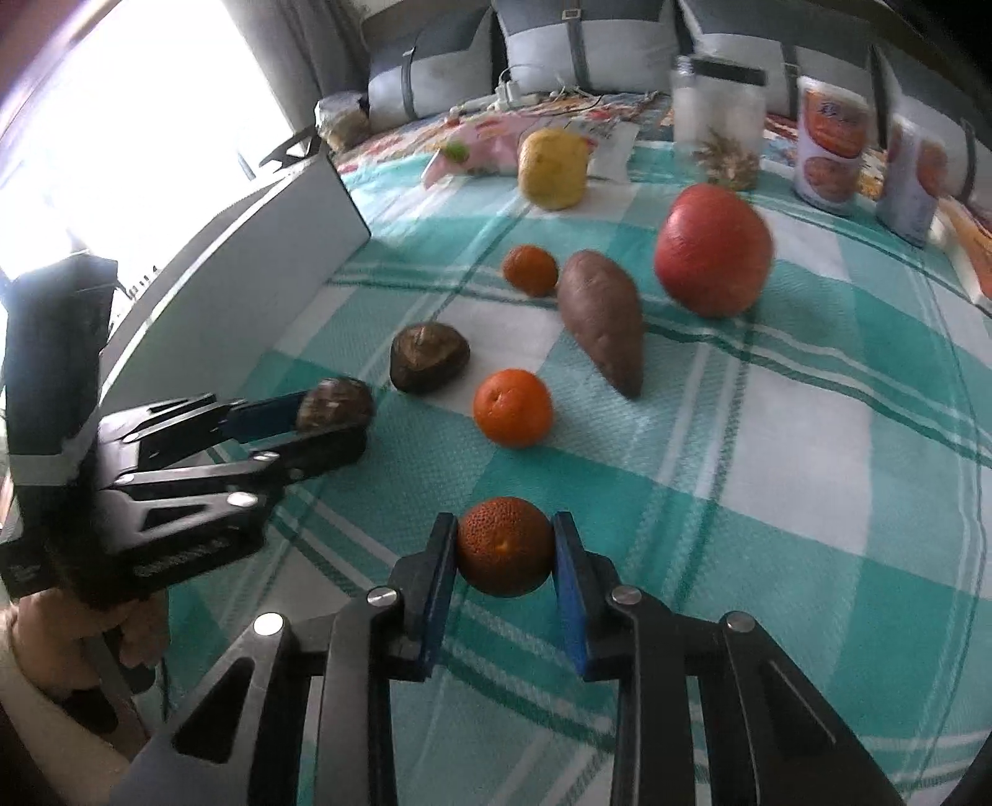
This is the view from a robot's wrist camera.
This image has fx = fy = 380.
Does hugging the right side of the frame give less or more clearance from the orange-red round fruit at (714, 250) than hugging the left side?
less
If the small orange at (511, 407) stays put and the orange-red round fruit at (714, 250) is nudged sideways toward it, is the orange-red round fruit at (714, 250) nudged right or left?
left
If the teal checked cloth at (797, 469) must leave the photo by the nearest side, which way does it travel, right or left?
right
